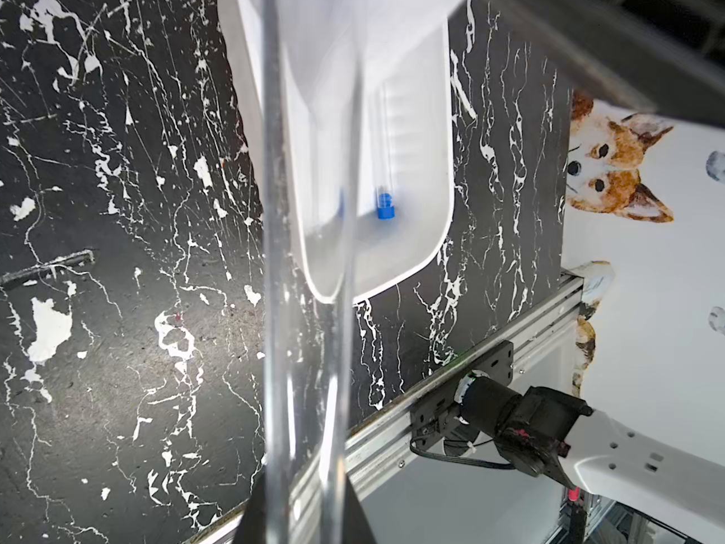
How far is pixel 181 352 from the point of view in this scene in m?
0.275

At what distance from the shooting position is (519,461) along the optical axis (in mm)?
440

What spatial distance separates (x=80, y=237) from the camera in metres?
0.217

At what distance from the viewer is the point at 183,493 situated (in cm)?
30.1

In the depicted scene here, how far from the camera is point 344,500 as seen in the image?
0.267ft

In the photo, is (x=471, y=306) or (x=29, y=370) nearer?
(x=29, y=370)

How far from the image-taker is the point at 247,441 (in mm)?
332

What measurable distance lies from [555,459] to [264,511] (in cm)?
40.5

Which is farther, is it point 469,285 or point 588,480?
point 469,285

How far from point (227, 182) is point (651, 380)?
2.381 ft

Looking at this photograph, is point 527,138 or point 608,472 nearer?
point 608,472

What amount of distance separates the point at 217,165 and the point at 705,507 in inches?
17.25

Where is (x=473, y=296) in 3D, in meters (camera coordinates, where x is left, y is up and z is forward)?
(-0.136, -0.029, 0.509)

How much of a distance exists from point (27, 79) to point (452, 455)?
0.569 metres

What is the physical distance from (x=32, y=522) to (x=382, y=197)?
367 mm

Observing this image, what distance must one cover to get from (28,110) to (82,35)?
52mm

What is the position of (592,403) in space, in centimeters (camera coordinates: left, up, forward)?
(-40.7, -22.3, 75.2)

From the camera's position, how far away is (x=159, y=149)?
23.8 cm

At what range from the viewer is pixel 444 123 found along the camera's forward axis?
1.049 feet

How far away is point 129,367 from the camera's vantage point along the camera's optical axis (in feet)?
0.826

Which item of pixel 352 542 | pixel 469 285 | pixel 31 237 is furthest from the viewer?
pixel 469 285

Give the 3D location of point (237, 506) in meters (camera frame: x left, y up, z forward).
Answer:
(0.120, -0.210, 0.339)

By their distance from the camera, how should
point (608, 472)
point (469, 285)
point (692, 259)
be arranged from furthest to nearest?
point (692, 259) → point (469, 285) → point (608, 472)
